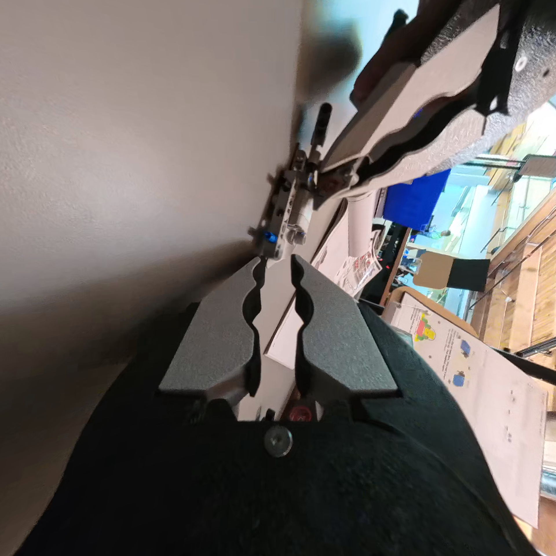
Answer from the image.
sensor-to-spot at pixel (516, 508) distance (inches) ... 18
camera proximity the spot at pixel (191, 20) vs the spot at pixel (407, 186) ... spot at pixel (191, 20)
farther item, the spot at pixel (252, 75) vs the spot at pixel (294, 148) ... spot at pixel (294, 148)
